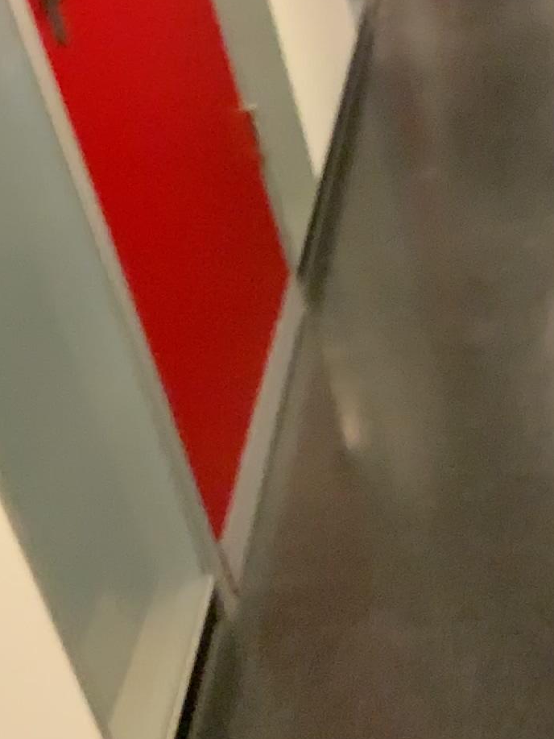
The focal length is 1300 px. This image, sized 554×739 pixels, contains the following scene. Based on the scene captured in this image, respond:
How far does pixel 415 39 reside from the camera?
442cm

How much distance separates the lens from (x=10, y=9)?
1.60 metres

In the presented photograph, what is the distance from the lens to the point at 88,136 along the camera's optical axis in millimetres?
1886

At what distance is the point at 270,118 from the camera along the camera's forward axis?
2.99 meters

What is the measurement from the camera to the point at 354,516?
7.34 feet

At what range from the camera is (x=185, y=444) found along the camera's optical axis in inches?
83.4

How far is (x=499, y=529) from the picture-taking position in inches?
82.7

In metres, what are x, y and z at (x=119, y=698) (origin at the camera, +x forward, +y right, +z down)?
(1.81, -0.21, 0.44)

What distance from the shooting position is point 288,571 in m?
2.16

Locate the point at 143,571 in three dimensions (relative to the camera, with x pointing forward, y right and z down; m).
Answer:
(1.95, -0.19, 0.29)

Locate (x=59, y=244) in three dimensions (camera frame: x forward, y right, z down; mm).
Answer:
(1740, -286, -165)

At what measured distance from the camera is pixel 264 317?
8.24 ft
